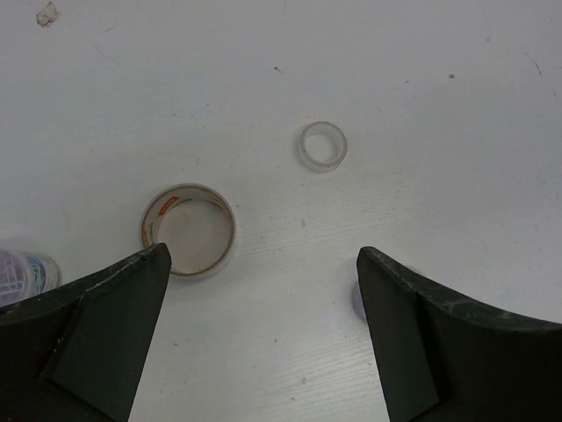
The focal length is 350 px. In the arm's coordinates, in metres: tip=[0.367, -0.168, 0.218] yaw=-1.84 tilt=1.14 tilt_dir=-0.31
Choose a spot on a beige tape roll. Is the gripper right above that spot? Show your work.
Beige tape roll: at (190, 217)
Where the gripper would land: (251, 281)
Gap right in the picture ~ -0.064 m
Gap up in the picture ~ 0.063 m
Picture right, in the arm's axes = (cos(yaw), sin(yaw)) = (cos(-1.84), sin(-1.84)) = (-0.266, -0.964)
Picture up, in the arm's axes = (-sin(yaw), cos(yaw)) = (0.964, -0.266)
Move = gap right * picture right + gap up * picture up = -0.064 * (-0.266, -0.964) + 0.063 * (0.964, -0.266) = (0.078, 0.045) m
Target = tip + move = (0.367, -0.168) + (0.078, 0.045) = (0.445, -0.123) m
Distance to move = sqrt(0.078**2 + 0.045**2) = 0.090 m
Lined up (within 0.02 m)? 0.090 >= 0.02, so no
